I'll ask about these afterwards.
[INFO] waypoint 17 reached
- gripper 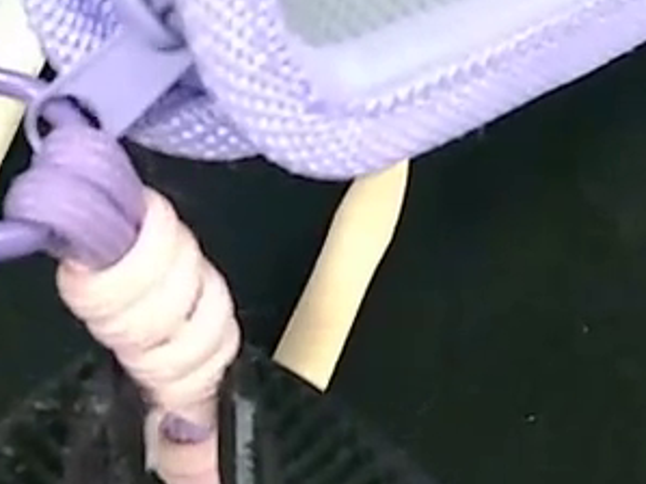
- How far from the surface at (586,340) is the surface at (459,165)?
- 4.7 cm or so.
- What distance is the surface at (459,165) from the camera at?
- I'd say 19.5 cm.
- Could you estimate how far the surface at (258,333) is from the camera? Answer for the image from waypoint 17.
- The camera is 18.2 cm from the surface at (258,333).
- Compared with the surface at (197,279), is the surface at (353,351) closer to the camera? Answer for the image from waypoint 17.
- nope
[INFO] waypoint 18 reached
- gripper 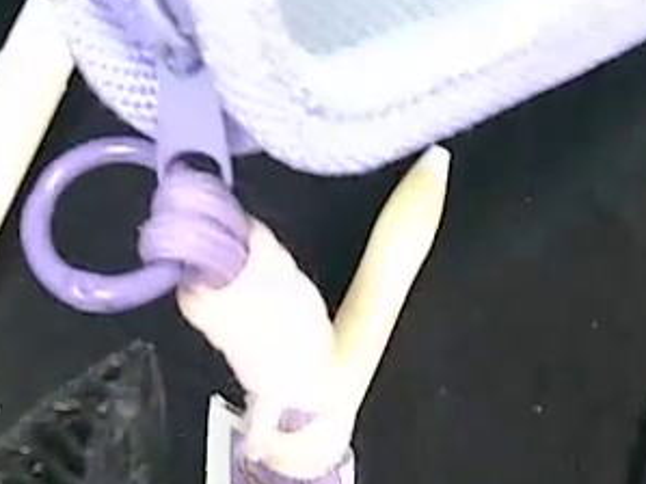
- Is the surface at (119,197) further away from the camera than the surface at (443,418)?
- nope
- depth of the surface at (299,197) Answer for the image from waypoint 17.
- It's about 18.3 cm away.
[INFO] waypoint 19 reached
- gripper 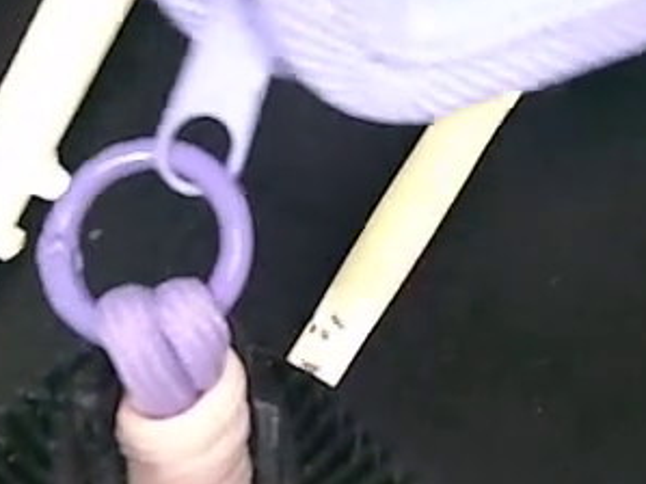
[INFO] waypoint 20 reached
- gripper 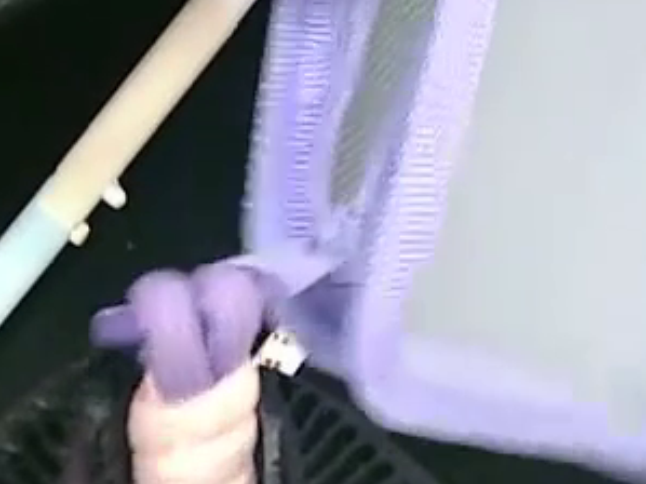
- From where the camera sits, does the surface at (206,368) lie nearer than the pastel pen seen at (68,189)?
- yep
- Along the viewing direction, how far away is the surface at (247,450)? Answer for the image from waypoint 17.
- 12.0 cm or so.
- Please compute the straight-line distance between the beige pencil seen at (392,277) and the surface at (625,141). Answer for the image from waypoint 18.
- Roughly 6.2 cm in a straight line.
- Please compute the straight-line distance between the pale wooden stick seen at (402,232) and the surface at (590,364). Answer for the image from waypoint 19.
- Straight line: 5.2 cm.
